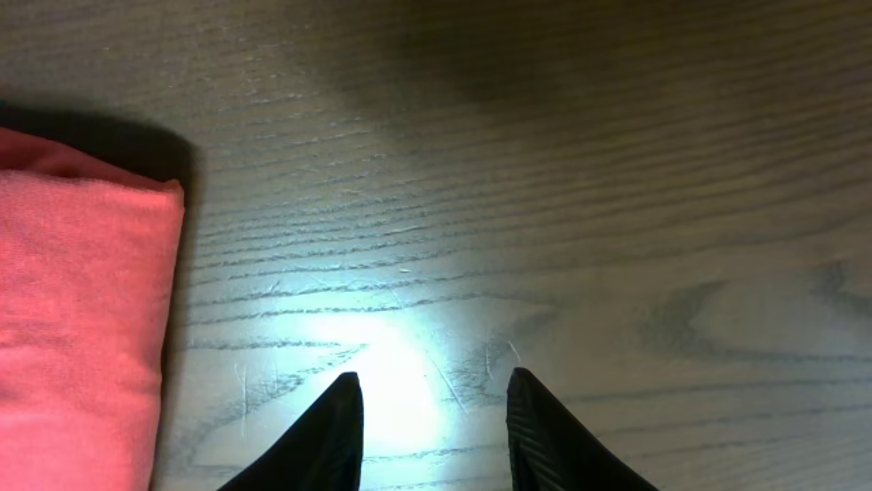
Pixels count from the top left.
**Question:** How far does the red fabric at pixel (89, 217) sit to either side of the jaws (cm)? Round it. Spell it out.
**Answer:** Left by twelve centimetres.

